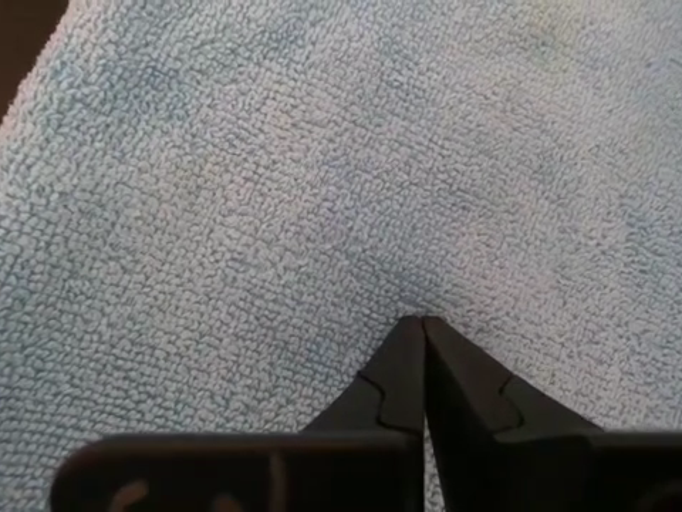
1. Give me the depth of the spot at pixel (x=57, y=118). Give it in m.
0.103
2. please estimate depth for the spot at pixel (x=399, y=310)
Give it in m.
0.109
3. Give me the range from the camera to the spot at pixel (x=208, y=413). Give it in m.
0.104
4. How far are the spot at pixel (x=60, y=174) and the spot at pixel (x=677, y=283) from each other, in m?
0.154
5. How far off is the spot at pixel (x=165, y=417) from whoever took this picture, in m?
0.103
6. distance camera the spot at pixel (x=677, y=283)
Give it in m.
0.117
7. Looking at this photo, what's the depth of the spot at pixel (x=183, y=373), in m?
0.104
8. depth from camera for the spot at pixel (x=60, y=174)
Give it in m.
0.103
